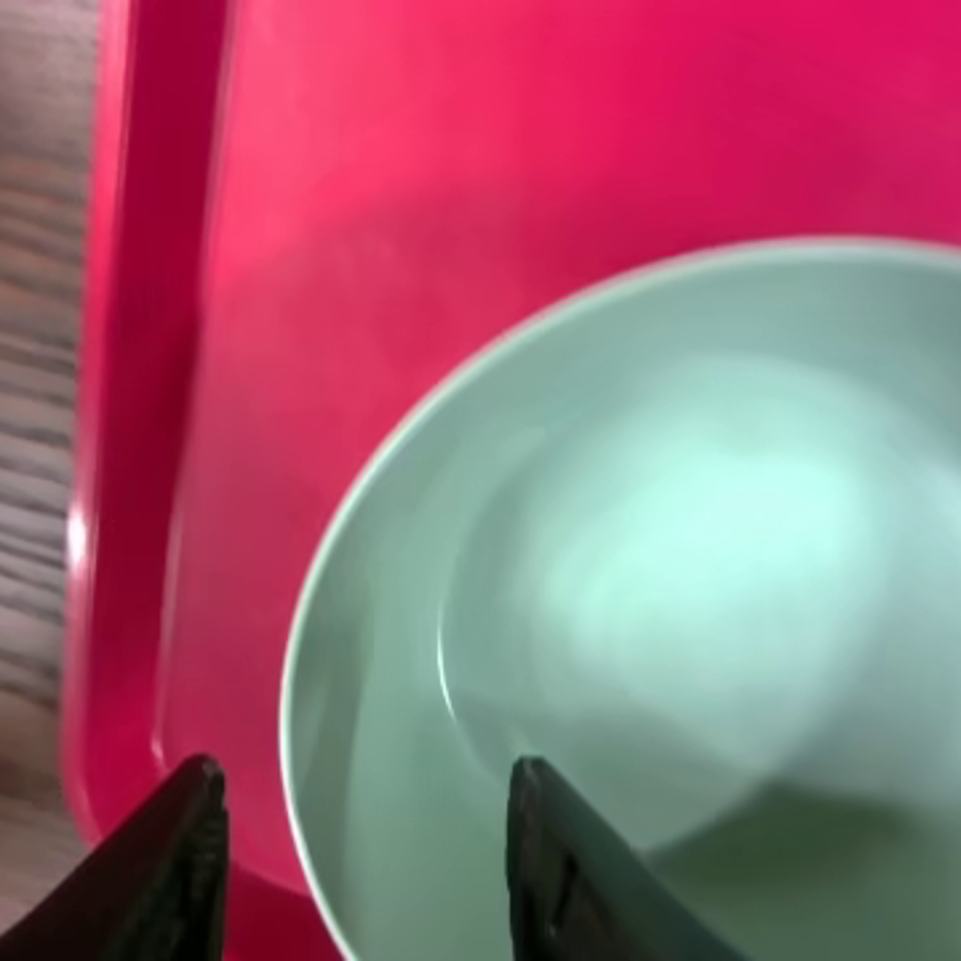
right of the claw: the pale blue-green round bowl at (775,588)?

yes

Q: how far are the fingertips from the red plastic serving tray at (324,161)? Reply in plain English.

From the fingertips, the distance to the red plastic serving tray at (324,161) comes to 10 cm.

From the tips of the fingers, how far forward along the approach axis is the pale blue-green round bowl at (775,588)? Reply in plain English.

To be level with the pale blue-green round bowl at (775,588), the gripper must still advance 5 cm.

